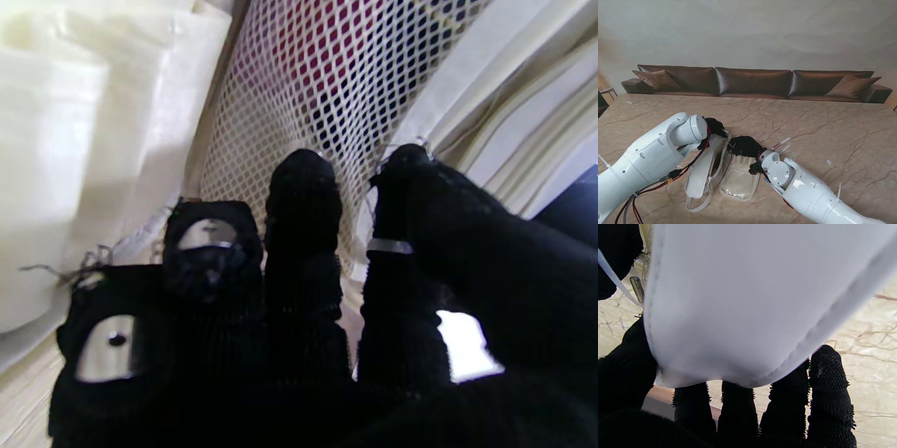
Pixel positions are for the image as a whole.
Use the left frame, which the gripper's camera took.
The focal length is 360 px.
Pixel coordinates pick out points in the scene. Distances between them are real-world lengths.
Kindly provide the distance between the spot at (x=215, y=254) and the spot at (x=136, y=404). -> Looks like 3.0cm.
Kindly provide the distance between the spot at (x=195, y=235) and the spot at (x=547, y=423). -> Looks like 6.4cm.
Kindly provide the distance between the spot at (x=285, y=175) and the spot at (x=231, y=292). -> Looks like 3.7cm.
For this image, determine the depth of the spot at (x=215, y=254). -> It's 7.3cm away.
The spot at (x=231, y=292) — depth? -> Roughly 7.5cm.
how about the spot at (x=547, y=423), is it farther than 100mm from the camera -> No
